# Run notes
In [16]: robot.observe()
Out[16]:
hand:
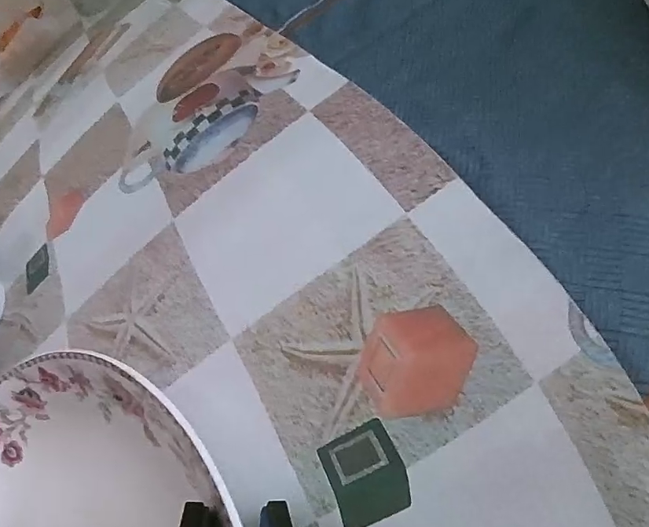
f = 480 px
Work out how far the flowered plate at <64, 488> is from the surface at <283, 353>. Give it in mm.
About 88 mm.

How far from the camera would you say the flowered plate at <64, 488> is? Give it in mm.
About 130 mm.

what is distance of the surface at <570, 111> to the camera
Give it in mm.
About 138 mm.

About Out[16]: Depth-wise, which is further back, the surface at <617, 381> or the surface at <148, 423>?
The surface at <148, 423>.

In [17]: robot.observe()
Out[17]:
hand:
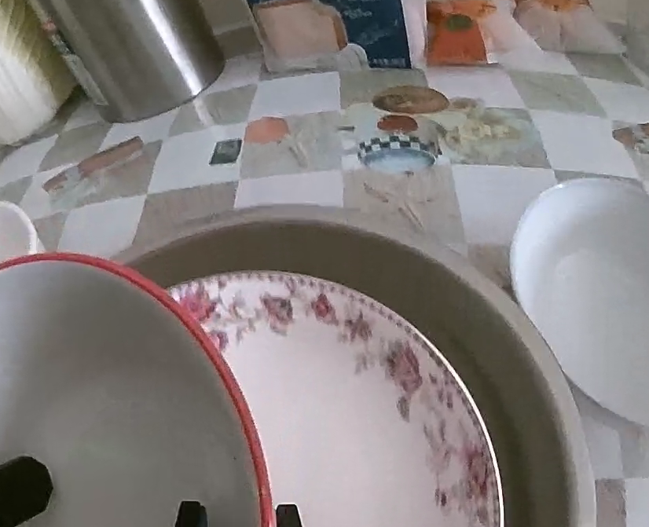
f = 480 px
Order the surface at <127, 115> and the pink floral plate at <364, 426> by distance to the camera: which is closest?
The pink floral plate at <364, 426>.

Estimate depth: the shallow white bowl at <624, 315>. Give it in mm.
About 189 mm.

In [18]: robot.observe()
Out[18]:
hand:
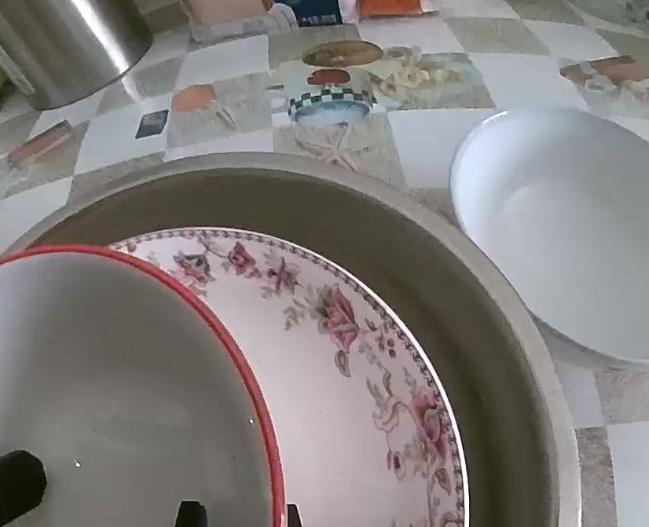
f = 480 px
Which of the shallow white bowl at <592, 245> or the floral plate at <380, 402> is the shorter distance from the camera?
The floral plate.

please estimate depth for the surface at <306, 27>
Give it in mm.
About 344 mm.

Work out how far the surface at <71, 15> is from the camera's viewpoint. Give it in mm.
About 303 mm.

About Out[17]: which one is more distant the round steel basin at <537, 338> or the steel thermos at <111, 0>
The steel thermos.

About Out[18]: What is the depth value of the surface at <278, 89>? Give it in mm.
About 298 mm.

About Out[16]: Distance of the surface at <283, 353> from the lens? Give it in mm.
About 137 mm.

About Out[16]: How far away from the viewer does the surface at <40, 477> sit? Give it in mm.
About 136 mm.

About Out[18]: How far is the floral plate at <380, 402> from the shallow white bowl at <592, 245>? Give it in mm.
About 118 mm.

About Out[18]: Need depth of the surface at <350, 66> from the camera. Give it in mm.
About 303 mm.

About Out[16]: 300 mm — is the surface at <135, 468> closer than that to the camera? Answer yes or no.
Yes.

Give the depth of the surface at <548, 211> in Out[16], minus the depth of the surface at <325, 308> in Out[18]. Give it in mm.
-21 mm.

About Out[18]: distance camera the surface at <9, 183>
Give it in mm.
About 301 mm.

